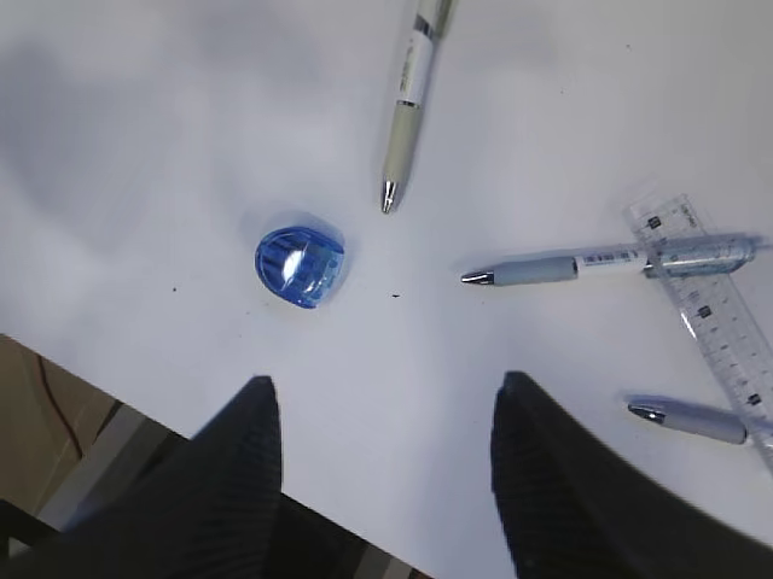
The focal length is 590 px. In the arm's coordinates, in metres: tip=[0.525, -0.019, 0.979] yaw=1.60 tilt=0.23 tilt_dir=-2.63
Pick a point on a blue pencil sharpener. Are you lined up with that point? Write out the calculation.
Blue pencil sharpener: pixel (298, 264)
Going straight down, the gripper lands at: (416, 236)
Gap right in the picture ≈ -0.057 m
Gap up in the picture ≈ -0.011 m
Picture right, in the arm's axes = (cos(yaw), sin(yaw)) = (cos(1.60), sin(1.60)) = (-0.029, 1.000)
Picture up, in the arm's axes = (-sin(yaw), cos(yaw)) = (-1.000, -0.029)
Move = gap right × picture right + gap up × picture up = -0.057 × (-0.029, 1.000) + (-0.011) × (-1.000, -0.029) = (0.013, -0.057) m
Goal = tip + move = (0.525, -0.019) + (0.013, -0.057) = (0.538, -0.076) m
Distance to move = √(0.013² + (-0.057)²) = 0.058 m
Lined up (within 0.02 m)? 0.058 ≥ 0.02, so no
